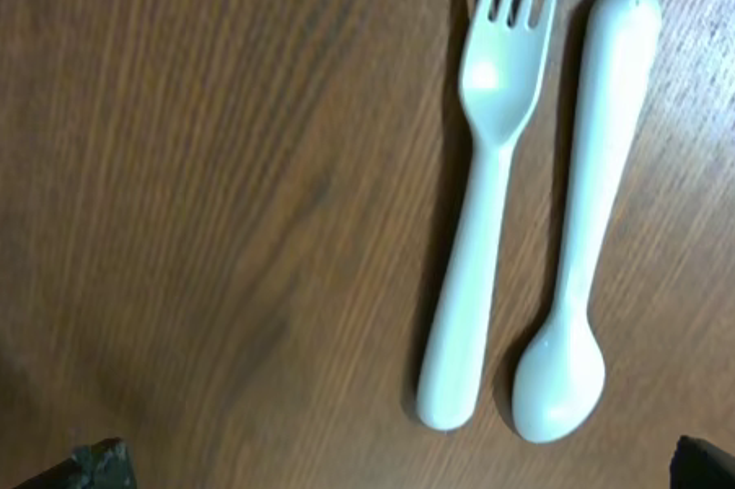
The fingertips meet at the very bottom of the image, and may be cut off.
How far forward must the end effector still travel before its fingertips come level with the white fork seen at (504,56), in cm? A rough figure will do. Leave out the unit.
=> 10
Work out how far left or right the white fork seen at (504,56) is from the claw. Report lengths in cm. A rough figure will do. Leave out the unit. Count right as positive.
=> 3
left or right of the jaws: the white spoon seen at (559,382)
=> right
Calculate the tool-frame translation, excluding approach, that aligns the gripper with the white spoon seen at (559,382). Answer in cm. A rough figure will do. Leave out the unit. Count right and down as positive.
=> (6, 4)
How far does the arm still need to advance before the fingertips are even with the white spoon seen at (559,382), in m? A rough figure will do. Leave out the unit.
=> 0.09
